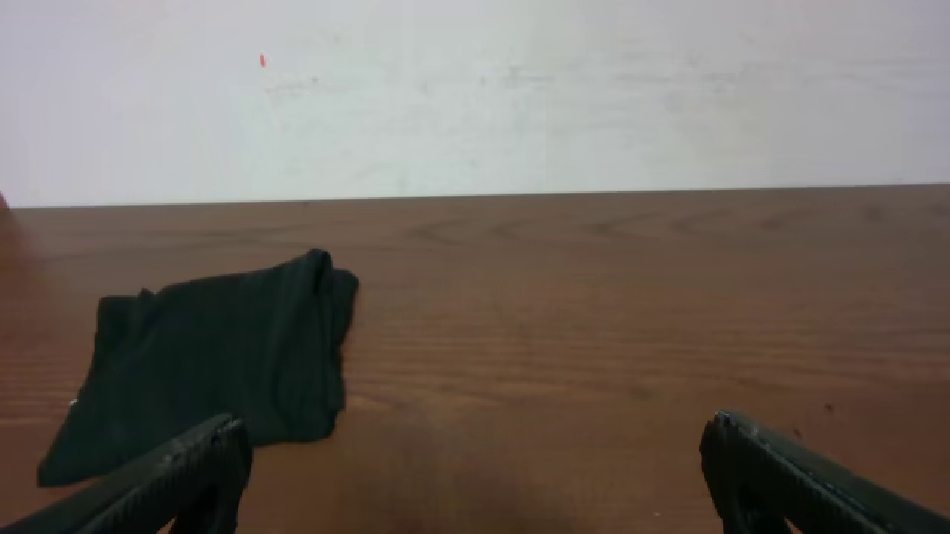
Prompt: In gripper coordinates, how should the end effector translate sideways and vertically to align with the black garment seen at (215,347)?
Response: 7.3in to the left, 5.0in down

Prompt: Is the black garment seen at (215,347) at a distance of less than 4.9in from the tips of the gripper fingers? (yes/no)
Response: no

